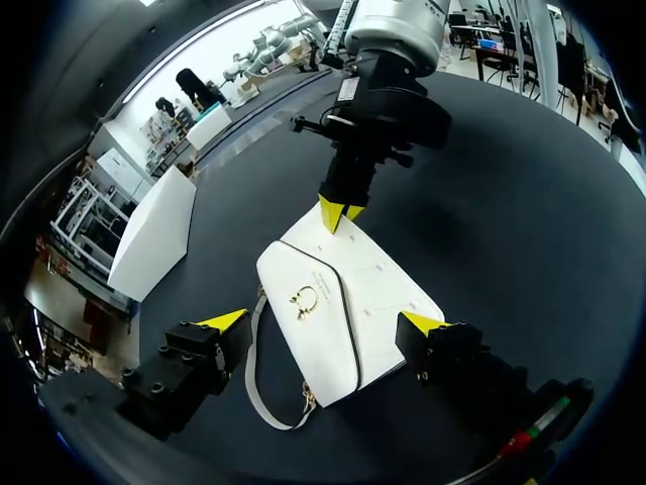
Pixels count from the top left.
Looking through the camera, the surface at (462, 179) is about 10.4 in away.
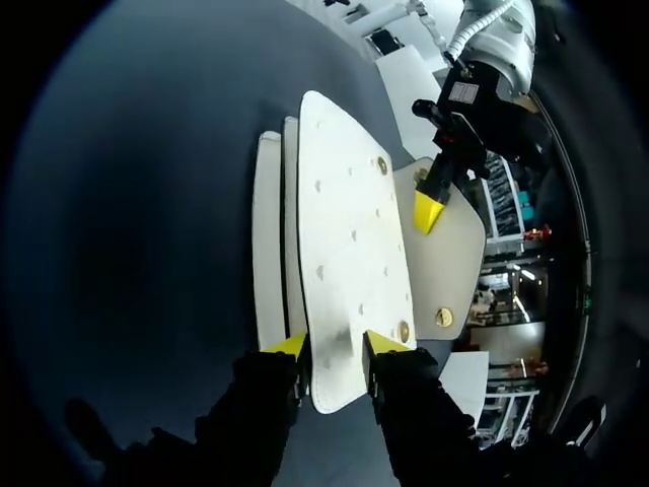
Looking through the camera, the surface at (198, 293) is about 4.1 in away.
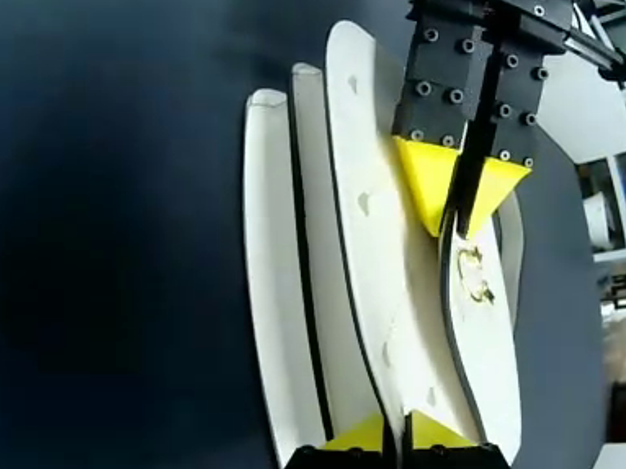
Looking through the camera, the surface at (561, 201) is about 16.2 in away.
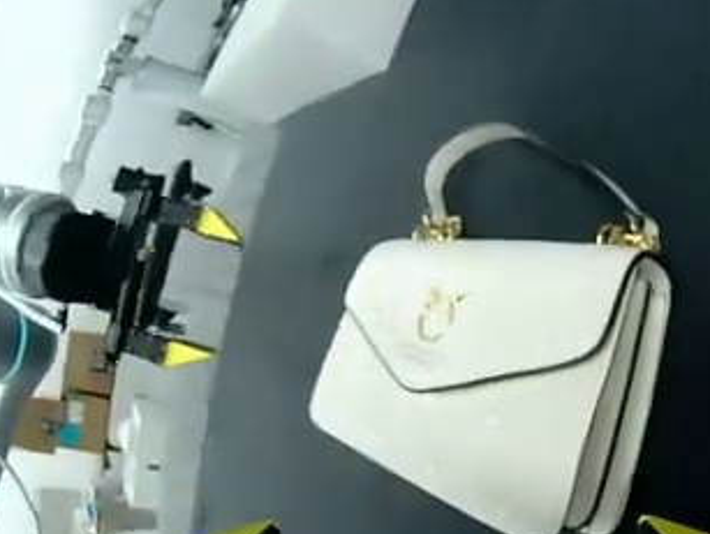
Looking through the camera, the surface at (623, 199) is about 9.1 in away.
